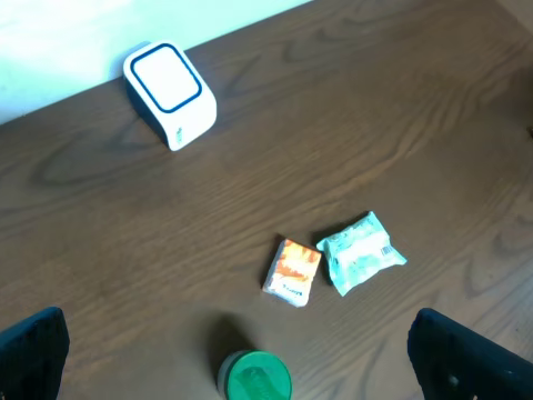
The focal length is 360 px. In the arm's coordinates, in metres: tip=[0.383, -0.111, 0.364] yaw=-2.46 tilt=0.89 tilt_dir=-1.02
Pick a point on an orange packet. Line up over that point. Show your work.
Orange packet: at (294, 272)
Where the gripper would land: (183, 353)
Error right in the picture ≈ 0.133 m
Error up in the picture ≈ 0.096 m
Picture right, in the arm's axes = (cos(yaw), sin(yaw)) = (cos(-2.46), sin(-2.46)) = (-0.777, -0.630)
Picture up, in the arm's axes = (-sin(yaw), cos(yaw)) = (0.630, -0.777)
Move = error right × picture right + error up × picture up = 0.133 × (-0.777, -0.630) + 0.096 × (0.630, -0.777) = (-0.043, -0.158) m
Target = tip + move = (0.383, -0.111) + (-0.043, -0.158) = (0.340, -0.269) m
Distance to move = √((-0.043)² + (-0.158)²) = 0.164 m
Already lined up (within 0.02 m)? 0.164 ≥ 0.02, so no
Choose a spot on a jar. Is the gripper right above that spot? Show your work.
Jar: at (258, 379)
Where the gripper would land: (183, 353)
Error right in the picture ≈ 0.073 m
Error up in the picture ≈ -0.024 m
Picture right, in the arm's axes = (cos(yaw), sin(yaw)) = (cos(-2.46), sin(-2.46)) = (-0.777, -0.630)
Picture up, in the arm's axes = (-sin(yaw), cos(yaw)) = (0.630, -0.777)
Move = error right × picture right + error up × picture up = 0.073 × (-0.777, -0.630) + (-0.024) × (0.630, -0.777) = (-0.072, -0.027) m
Target = tip + move = (0.383, -0.111) + (-0.072, -0.027) = (0.311, -0.138) m
Distance to move = √((-0.072)² + (-0.027)²) = 0.077 m
Lined up (within 0.02 m)? 0.077 ≥ 0.02, so no
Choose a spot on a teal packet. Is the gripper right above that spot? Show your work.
Teal packet: at (361, 252)
Where the gripper would land: (183, 353)
Error right in the picture ≈ 0.231 m
Error up in the picture ≈ 0.128 m
Picture right, in the arm's axes = (cos(yaw), sin(yaw)) = (cos(-2.46), sin(-2.46)) = (-0.777, -0.630)
Picture up, in the arm's axes = (-sin(yaw), cos(yaw)) = (0.630, -0.777)
Move = error right × picture right + error up × picture up = 0.231 × (-0.777, -0.630) + 0.128 × (0.630, -0.777) = (-0.099, -0.245) m
Target = tip + move = (0.383, -0.111) + (-0.099, -0.245) = (0.284, -0.356) m
Distance to move = √((-0.099)² + (-0.245)²) = 0.264 m
Lined up (within 0.02 m)? 0.264 ≥ 0.02, so no
